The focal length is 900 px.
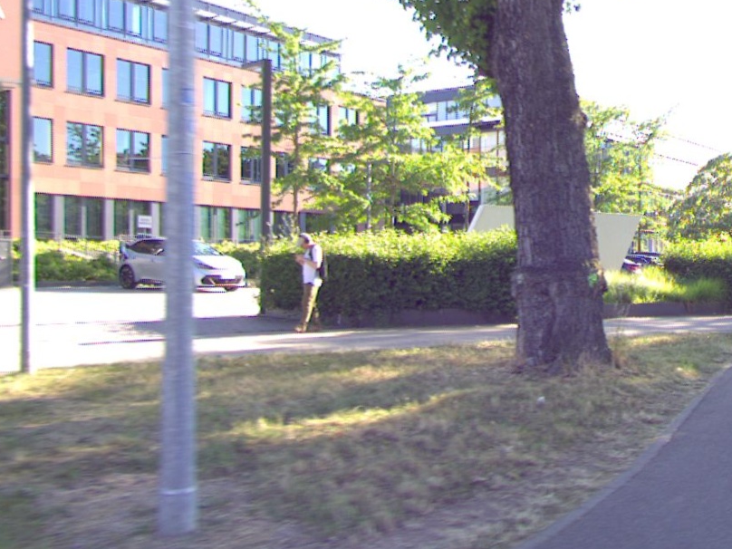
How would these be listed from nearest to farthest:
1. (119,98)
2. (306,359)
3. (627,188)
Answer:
1. (306,359)
2. (627,188)
3. (119,98)

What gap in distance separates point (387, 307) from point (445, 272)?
1.29m

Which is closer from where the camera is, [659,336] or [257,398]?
[257,398]

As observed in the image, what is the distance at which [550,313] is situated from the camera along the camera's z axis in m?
9.50

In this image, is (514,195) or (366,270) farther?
(366,270)

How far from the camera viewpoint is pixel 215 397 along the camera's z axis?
811 centimetres

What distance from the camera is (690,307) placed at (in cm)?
1966

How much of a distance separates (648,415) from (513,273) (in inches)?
107

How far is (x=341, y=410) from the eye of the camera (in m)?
7.49

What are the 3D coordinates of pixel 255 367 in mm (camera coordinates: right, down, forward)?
(-1120, 945, 9894)

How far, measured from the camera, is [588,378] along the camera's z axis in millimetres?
8630

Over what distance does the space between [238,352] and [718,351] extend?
247 inches

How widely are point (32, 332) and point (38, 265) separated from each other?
16740 millimetres

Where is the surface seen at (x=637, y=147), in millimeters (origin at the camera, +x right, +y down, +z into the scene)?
(17027, -7757, 54764)

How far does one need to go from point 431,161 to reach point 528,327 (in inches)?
1064

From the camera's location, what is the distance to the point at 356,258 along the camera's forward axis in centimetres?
1535

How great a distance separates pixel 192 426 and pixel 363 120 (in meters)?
33.8

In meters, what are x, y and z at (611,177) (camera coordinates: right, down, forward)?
(13.52, -5.18, 48.31)

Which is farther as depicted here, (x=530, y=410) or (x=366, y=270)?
(x=366, y=270)

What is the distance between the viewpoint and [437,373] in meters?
9.01

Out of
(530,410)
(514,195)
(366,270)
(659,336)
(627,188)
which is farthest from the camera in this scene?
(627,188)

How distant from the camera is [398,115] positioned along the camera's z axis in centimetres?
3755

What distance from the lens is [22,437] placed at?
6.56 meters
